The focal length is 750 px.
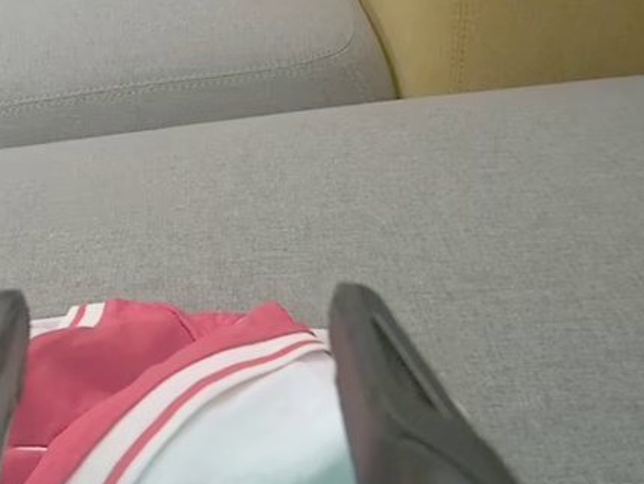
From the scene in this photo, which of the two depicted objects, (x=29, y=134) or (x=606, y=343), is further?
(x=29, y=134)

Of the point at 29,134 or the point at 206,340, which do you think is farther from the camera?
the point at 29,134

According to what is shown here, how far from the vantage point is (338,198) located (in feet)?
1.270

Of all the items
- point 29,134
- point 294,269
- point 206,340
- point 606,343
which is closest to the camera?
point 206,340

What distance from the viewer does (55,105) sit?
62.7 cm

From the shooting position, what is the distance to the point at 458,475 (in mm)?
82

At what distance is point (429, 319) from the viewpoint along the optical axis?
1.020 feet

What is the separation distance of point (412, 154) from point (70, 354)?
24.3 cm

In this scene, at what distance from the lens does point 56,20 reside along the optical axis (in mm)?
700

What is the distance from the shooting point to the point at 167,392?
0.220m

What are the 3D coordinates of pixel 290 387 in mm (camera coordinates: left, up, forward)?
(10, -44, 225)

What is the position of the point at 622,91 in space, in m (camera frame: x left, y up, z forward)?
(-0.179, 0.091, 0.500)

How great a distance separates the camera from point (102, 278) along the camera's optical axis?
0.335 m

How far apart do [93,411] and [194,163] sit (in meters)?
0.233

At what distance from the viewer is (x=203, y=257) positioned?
1.137 ft

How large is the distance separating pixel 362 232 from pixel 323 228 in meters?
0.018

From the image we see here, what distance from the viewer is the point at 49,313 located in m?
0.316

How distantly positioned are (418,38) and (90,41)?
0.957 ft

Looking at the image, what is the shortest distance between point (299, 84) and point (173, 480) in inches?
19.59

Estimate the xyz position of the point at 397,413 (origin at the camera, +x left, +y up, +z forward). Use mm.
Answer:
(-8, -20, 89)

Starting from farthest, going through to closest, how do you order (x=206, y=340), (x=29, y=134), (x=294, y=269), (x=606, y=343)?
(x=29, y=134) → (x=294, y=269) → (x=606, y=343) → (x=206, y=340)

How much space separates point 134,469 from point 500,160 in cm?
27.6
